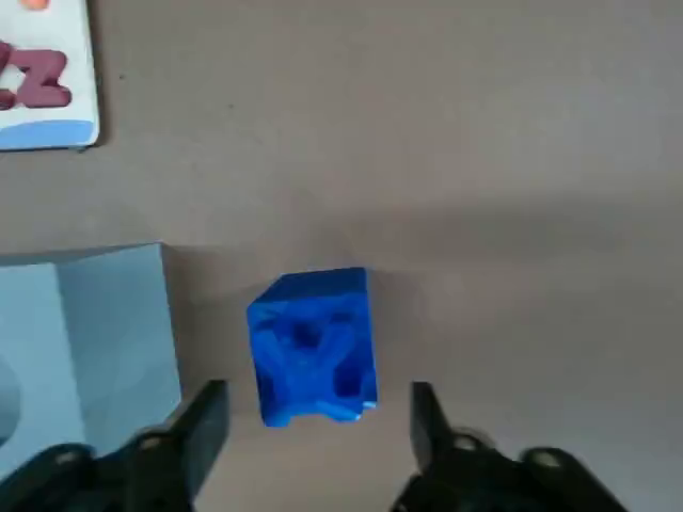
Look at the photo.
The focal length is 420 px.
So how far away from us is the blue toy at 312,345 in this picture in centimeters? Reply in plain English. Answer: It's roughly 14.6 cm from the lens.
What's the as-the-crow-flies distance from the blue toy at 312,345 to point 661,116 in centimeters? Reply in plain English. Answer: 20.8 cm
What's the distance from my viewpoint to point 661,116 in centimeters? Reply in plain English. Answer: 20.7 cm or so.
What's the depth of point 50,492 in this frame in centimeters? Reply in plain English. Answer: Roughly 8.8 cm.
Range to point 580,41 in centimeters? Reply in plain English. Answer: Approximately 20.2 cm.
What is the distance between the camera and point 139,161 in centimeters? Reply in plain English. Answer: The camera is 21.2 cm from point 139,161.
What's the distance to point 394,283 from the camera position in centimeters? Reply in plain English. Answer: About 21.9 cm from the camera.
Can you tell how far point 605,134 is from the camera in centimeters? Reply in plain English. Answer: Approximately 20.8 cm.
